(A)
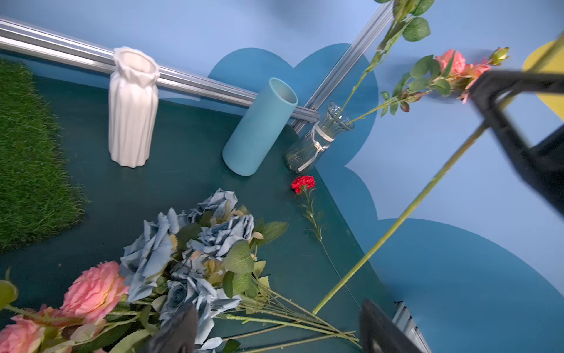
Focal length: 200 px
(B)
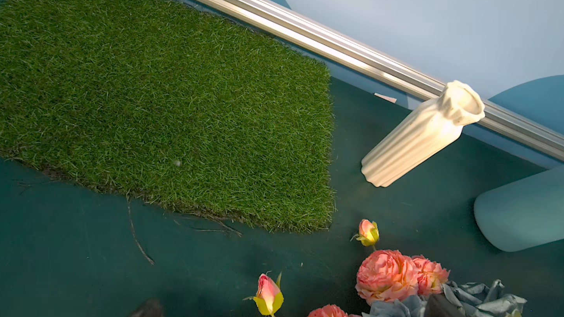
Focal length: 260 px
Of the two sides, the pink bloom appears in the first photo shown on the right.
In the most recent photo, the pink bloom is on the right.
